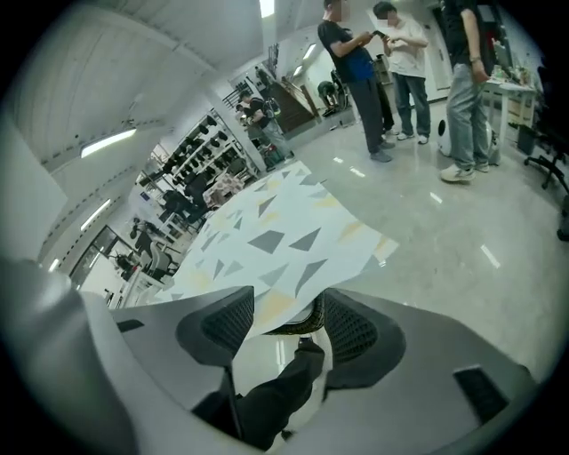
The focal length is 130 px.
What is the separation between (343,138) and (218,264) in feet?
9.937

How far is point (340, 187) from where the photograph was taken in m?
1.436

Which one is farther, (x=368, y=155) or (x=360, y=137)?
(x=360, y=137)

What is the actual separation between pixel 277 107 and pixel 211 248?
2.867m

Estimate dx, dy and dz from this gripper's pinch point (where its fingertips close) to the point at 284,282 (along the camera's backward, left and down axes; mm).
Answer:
(-133, -2, 57)

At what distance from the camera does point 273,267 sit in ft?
0.906

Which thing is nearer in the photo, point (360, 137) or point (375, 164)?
point (375, 164)

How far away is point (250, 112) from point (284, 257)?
9.588 ft

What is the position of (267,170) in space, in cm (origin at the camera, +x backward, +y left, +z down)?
(-332.5, 49.9, -137.4)

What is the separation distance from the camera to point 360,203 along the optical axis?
1149 millimetres

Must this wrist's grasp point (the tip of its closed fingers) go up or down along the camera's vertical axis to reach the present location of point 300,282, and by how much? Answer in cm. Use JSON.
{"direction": "down", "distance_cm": 4.9}

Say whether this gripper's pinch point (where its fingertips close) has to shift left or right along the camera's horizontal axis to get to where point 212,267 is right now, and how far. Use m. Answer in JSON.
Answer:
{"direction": "left", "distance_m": 0.235}

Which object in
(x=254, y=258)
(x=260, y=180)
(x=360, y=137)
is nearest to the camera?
(x=254, y=258)

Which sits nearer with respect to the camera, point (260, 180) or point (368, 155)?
point (260, 180)

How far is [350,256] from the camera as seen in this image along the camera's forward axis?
20.7cm

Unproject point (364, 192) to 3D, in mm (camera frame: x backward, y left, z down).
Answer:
(-1196, -766, -304)

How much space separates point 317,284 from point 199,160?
3.779 meters

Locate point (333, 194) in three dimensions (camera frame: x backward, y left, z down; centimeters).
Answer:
(-142.7, -52.2, -32.3)

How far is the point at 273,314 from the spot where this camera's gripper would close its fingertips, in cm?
14.2

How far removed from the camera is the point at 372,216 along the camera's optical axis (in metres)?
0.995

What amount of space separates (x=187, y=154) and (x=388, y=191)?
403.6cm

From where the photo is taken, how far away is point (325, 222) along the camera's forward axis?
0.928ft

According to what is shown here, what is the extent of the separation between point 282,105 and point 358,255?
6.422m

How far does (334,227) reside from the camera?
262 millimetres

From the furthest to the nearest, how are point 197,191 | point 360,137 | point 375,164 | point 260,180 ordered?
point 197,191, point 360,137, point 375,164, point 260,180

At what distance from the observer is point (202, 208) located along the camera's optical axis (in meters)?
2.588

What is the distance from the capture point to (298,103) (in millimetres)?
4334
